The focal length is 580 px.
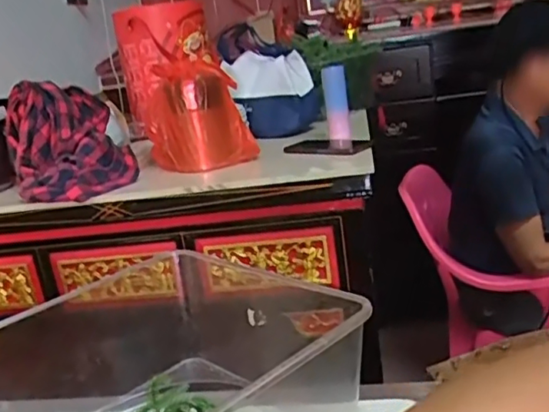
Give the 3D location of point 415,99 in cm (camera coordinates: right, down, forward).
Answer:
(44.6, -33.7, 184.6)

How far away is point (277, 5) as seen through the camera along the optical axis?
7.386 ft

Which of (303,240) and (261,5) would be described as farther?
(261,5)

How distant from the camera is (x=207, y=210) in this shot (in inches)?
40.86

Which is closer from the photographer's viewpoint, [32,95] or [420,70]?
[32,95]

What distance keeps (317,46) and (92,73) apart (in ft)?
3.439

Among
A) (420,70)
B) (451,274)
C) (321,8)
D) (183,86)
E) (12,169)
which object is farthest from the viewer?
(321,8)

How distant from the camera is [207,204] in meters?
1.024

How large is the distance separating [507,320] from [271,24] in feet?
4.861

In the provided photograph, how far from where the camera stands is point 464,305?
57.65 inches

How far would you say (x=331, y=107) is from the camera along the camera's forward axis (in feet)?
3.612

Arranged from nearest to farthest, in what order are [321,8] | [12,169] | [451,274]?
1. [12,169]
2. [451,274]
3. [321,8]

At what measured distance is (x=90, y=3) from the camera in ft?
6.500

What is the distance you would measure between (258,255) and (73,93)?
51.4cm

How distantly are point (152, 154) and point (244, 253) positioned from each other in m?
0.285

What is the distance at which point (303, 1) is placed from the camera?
7.051ft

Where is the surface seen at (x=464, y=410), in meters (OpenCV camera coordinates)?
(0.089, 0.096, 0.274)

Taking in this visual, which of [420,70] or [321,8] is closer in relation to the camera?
[420,70]

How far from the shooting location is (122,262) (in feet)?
3.593

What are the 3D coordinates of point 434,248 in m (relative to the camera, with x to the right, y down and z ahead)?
(0.391, 0.104, 1.425)

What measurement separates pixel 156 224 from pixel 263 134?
15.85 inches

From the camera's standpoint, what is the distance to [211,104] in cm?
103.7

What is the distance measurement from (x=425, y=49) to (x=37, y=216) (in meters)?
1.258
